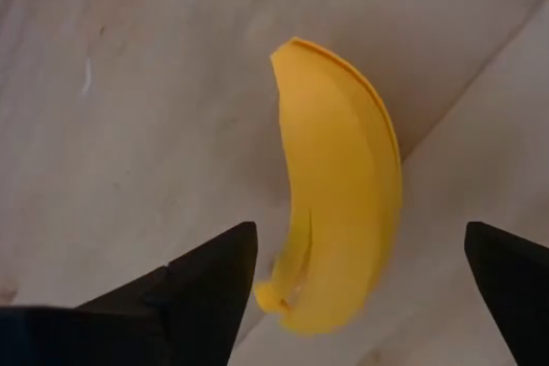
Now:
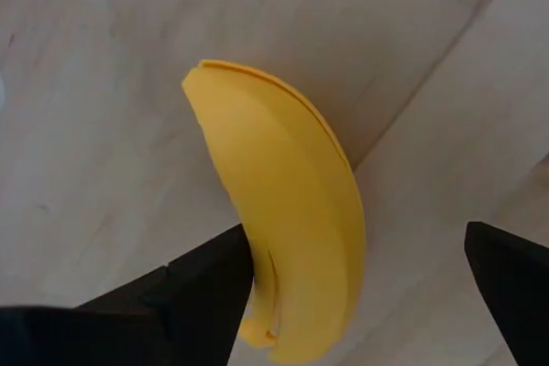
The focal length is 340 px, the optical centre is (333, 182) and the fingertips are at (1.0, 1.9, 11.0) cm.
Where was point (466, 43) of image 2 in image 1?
[521, 41]
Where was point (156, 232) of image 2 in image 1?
[211, 212]
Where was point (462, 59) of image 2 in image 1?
[515, 56]
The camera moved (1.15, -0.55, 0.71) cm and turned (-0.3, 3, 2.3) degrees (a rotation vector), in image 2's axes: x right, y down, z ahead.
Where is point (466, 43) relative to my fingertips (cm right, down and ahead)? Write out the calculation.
In image 1: (521, 41)
Lens distortion: small
Without the rotation = (521, 41) rotated by (0.3, -3, -2.3) degrees = (493, 36)
Parallax in x = 493 - 466 = 27 px
Pixels from centre = 493 - 333 = 160 px
Depth = (focal length * move right - pixels from centre * move ahead) / parallax = (340 * 1.15 - 160 * 0.71) / 27 = (391 - 113.6) / 27 = 277.4 / 27 = 10.3 cm
Right of the camera = (x - centre x) * depth / focal length = (466 - 333) * 10.3 / 340 = 4.0 cm
Down from the camera = (y - centre y) * depth / focal length = (43 - 182) * 10.3 / 340 = -4.2 cm
Offset = (right, down, depth) - fingertips = (4.0, -4.2, 10.3) - (1.0, 1.9, 11.0) = (3.0, -6.1, -0.7) cm
Between the fingers? no
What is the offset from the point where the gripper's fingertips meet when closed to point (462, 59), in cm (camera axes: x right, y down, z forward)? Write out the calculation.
In image 1: (515, 56)
Lens distortion: small
Without the rotation = (515, 56) rotated by (0.3, -3, -2.3) degrees = (488, 51)
Parallax in x = 488 - 462 = 26 px
Pixels from centre = 488 - 333 = 155 px
Depth = (focal length * move right - pixels from centre * move ahead) / parallax = (340 * 1.15 - 155 * 0.71) / 26 = (391 - 110.05) / 26 = 280.95 / 26 = 10.8 cm
Right of the camera = (x - centre x) * depth / focal length = (462 - 333) * 10.8 / 340 = 4.1 cm
Down from the camera = (y - centre y) * depth / focal length = (59 - 182) * 10.8 / 340 = -3.9 cm
Offset = (right, down, depth) - fingertips = (4.1, -3.9, 10.8) - (1.0, 1.9, 11.0) = (3.1, -5.8, -0.2) cm
Between the fingers? no
